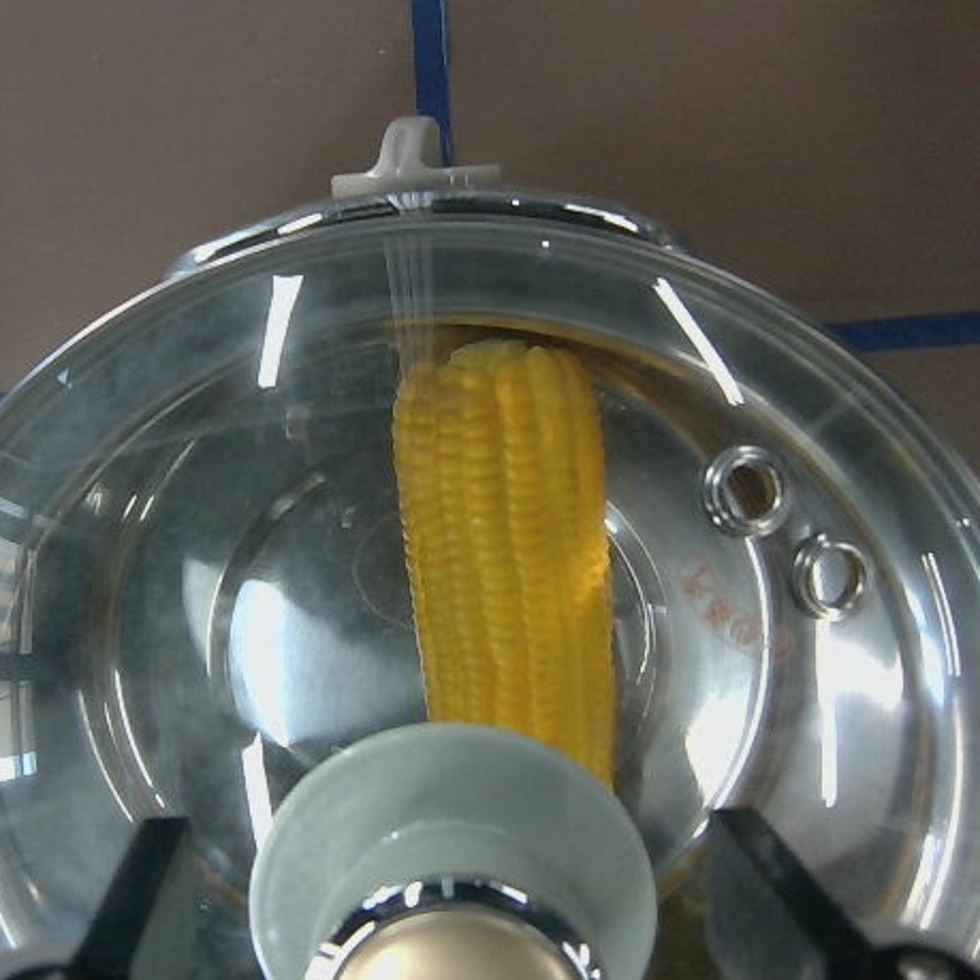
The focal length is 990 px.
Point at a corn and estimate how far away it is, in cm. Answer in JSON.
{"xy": [496, 425], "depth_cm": 22.3}
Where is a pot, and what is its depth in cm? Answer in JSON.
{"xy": [144, 613], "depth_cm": 26.9}
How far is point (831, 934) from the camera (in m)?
0.112
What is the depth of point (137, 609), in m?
0.266
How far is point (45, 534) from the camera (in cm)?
20.6
